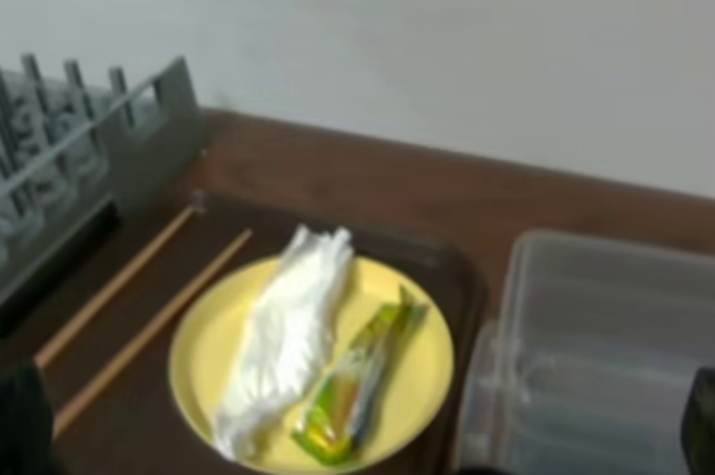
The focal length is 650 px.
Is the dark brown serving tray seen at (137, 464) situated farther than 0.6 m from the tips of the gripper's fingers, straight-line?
No.
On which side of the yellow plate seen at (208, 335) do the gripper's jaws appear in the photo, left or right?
Right.
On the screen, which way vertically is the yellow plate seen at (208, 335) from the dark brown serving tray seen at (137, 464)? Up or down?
Up.
